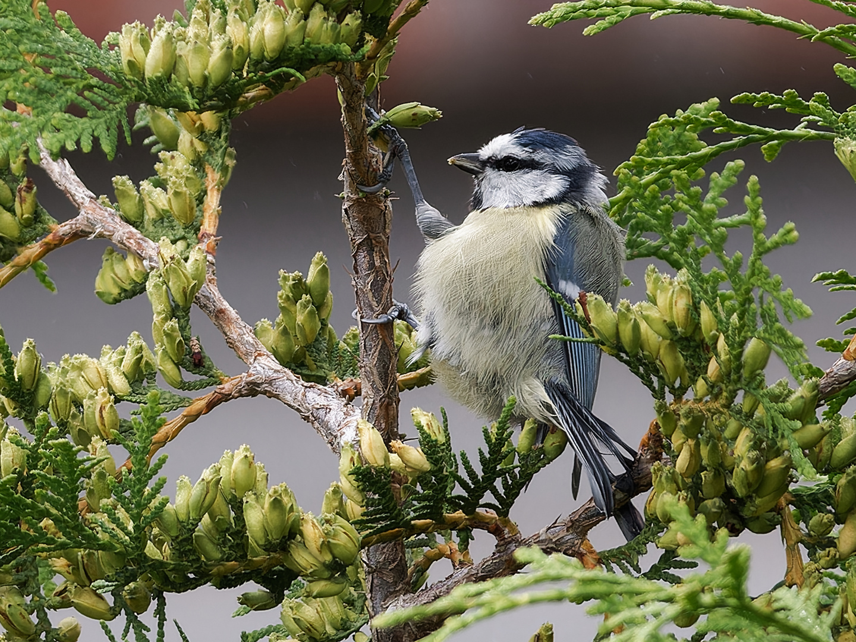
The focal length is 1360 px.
How long is the small bird near 509,295 from one end to the other in m? Just the number.

0.108

Could a parallel gripper set to 0.08m close around the small bird near 509,295? Reply YES or NO.

YES.

